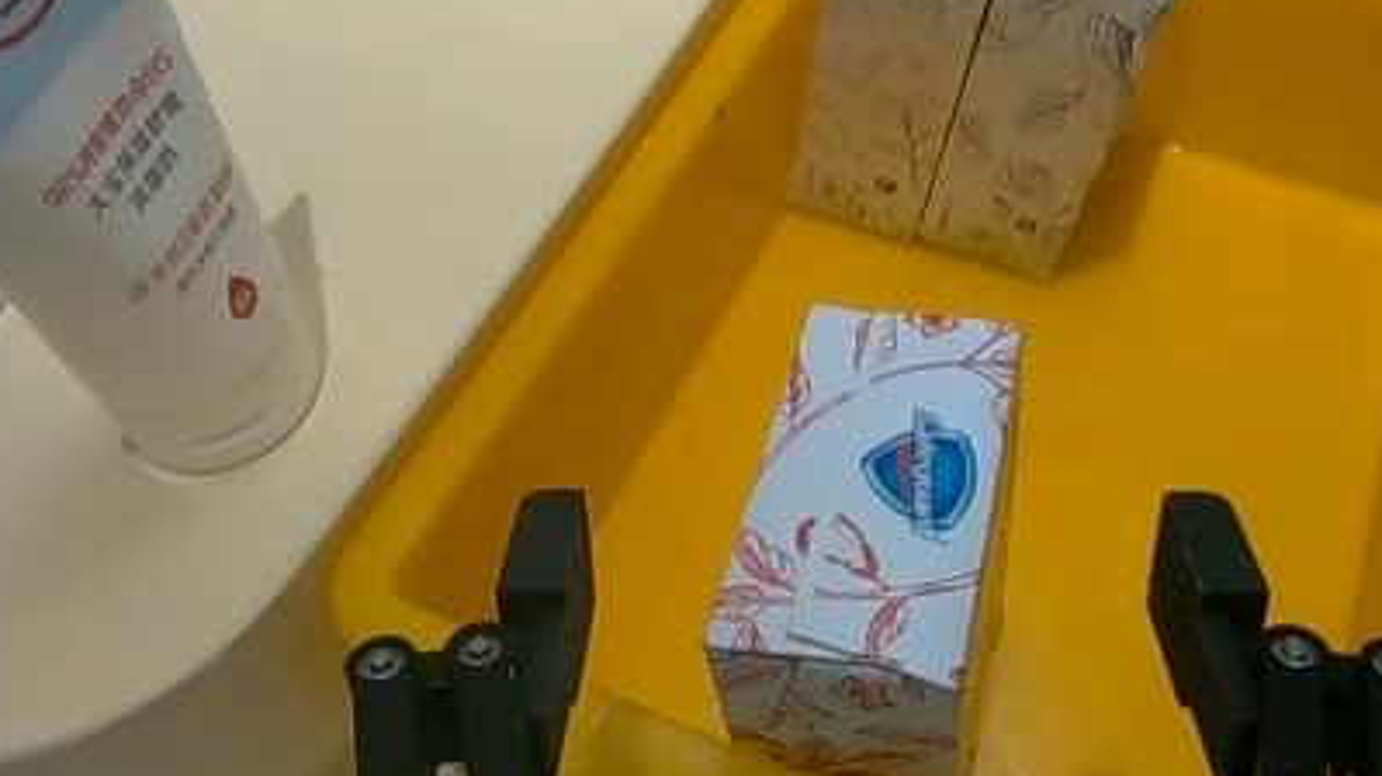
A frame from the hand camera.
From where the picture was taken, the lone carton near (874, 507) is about 192mm away.
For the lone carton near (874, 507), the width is 35mm.
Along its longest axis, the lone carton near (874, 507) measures 69mm.
